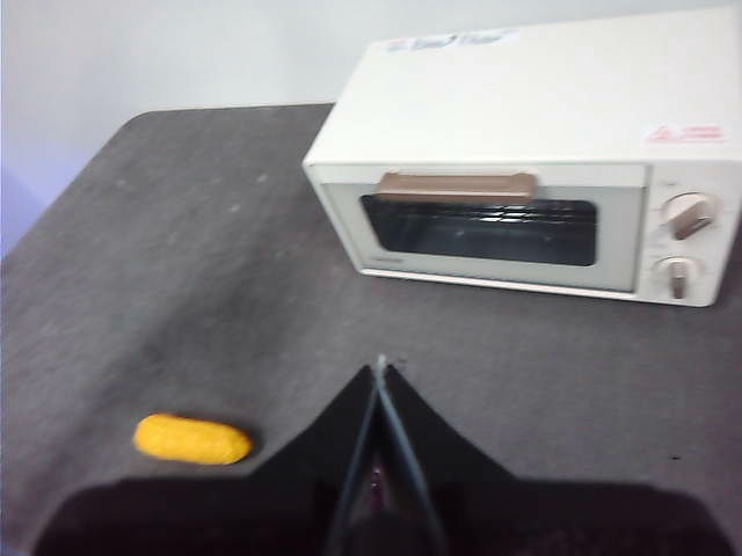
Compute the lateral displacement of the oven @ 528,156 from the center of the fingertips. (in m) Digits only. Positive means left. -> -0.118
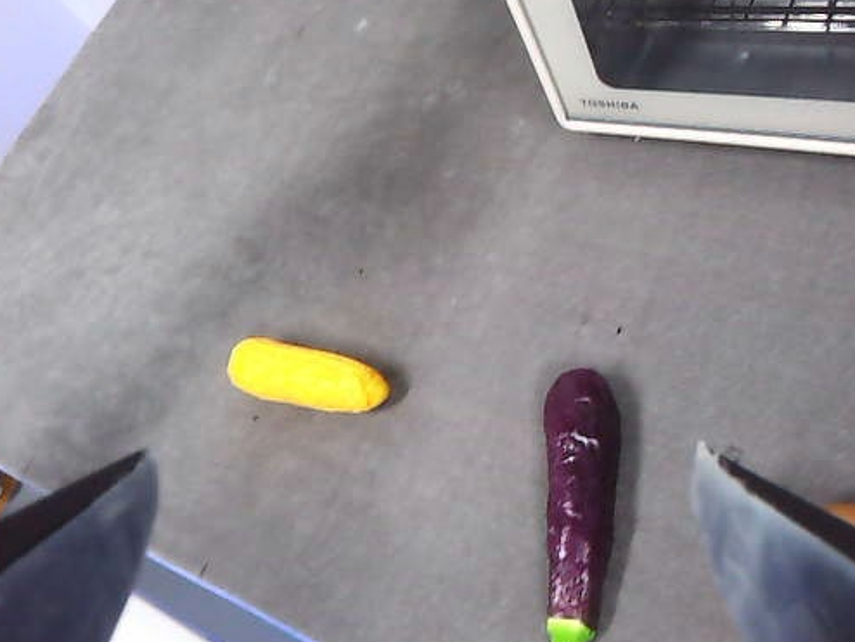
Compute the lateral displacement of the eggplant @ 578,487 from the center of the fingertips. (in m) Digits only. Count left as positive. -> -0.080
